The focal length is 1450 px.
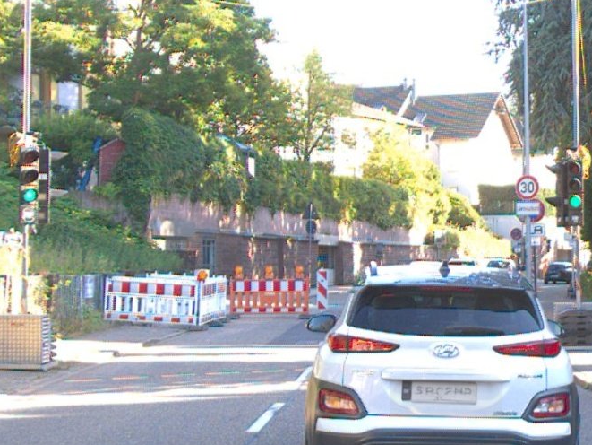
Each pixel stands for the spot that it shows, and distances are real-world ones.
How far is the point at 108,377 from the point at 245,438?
26.2 feet

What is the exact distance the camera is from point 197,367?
894 inches

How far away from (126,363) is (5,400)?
5.48 meters

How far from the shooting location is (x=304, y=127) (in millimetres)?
74967

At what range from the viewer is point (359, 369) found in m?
8.72

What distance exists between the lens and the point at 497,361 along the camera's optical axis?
8617mm

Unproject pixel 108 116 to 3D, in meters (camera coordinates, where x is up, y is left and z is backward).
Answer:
(3.94, 7.24, -58.23)

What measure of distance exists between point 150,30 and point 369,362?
5026 centimetres

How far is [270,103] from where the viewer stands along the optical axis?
71.6 meters

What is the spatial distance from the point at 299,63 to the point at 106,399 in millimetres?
63222

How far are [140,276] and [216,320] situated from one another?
430 cm

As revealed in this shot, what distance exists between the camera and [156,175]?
51940 mm

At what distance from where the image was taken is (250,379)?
19992 millimetres

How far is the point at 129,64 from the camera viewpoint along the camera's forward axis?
5844 cm

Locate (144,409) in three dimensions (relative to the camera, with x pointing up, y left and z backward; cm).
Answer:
(-199, 168, -1644)

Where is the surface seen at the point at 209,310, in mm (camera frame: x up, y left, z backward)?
(-2016, 2056, -35257)

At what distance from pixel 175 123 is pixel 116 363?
31208mm

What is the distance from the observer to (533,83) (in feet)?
124
